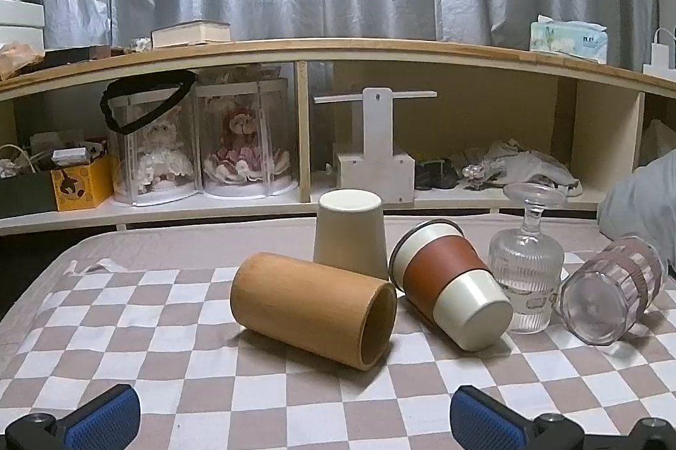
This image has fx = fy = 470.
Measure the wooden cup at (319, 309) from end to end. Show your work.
Real size ≈ 13.8 cm
Endpoints: (232, 284), (391, 331)
Size in the image = √((391 − 232)² + (331 − 284)²) = 166 px
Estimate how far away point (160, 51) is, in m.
0.70
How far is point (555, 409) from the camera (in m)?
0.31
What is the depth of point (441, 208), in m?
0.84
